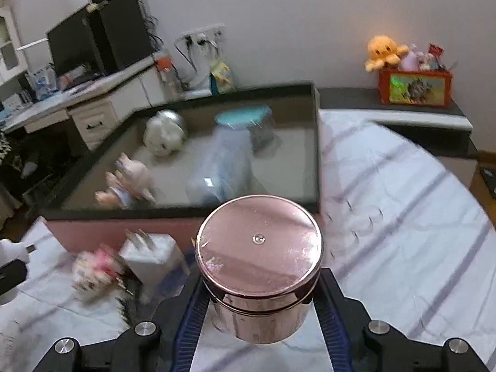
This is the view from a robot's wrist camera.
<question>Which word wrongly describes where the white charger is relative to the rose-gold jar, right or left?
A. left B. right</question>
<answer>B</answer>
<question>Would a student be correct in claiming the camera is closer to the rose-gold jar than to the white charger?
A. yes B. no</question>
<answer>A</answer>
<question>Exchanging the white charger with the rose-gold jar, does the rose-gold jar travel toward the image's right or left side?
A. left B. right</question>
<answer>A</answer>
